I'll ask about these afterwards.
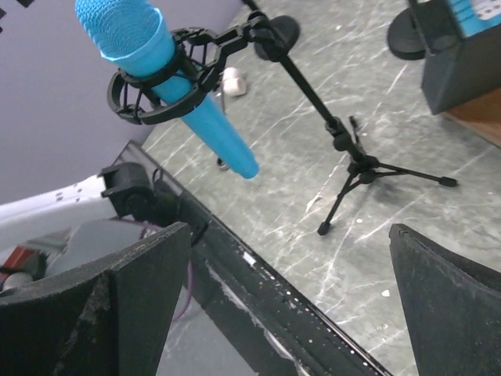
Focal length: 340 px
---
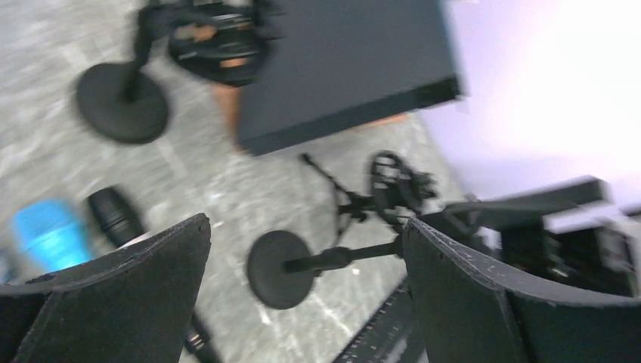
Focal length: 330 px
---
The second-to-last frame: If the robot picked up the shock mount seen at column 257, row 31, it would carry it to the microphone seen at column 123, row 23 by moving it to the left in the frame.
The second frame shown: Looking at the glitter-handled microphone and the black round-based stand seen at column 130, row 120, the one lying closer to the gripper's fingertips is the glitter-handled microphone.
